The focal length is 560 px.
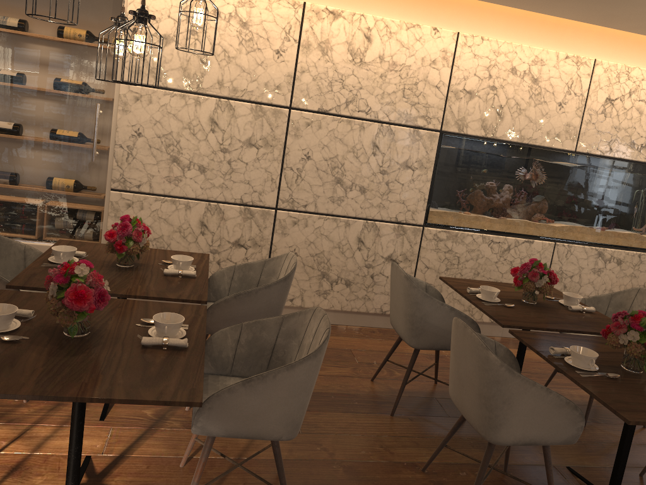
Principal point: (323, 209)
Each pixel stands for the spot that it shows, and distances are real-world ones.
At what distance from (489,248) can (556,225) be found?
0.65 m

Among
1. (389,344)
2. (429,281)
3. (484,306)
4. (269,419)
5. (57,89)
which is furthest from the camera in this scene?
(429,281)

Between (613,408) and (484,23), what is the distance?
10.6 ft

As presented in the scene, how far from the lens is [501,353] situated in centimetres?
281

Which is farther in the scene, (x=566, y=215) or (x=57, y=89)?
(x=566, y=215)

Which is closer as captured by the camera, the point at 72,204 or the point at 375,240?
the point at 72,204

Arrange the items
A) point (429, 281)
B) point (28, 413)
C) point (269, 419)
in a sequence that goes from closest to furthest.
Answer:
point (269, 419)
point (28, 413)
point (429, 281)

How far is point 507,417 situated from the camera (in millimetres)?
2317

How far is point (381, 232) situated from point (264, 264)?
4.71 ft

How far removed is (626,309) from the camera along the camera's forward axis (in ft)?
12.8

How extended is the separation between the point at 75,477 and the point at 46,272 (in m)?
1.02

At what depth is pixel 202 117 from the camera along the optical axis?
4.17 metres

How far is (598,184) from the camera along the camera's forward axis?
4911 mm

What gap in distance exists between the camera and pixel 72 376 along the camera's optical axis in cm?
182

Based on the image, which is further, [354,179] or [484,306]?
[354,179]

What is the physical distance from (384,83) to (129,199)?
2148mm

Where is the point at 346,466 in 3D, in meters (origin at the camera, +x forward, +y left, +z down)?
(2.76, -0.12, 1.27)

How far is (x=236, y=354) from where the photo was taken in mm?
2517

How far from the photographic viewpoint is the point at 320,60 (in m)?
4.26

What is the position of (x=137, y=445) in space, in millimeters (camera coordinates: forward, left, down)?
(2677, 887, 1128)

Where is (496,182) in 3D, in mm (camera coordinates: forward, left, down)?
(4729, -1466, -235)

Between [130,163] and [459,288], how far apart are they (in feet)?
8.27

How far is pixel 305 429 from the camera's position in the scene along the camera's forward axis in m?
3.03
